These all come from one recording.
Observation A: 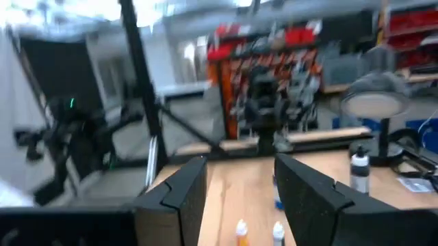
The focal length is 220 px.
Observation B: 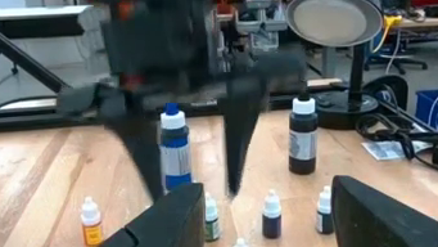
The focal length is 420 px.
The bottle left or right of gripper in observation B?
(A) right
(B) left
A
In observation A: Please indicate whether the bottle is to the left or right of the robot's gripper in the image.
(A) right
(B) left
A
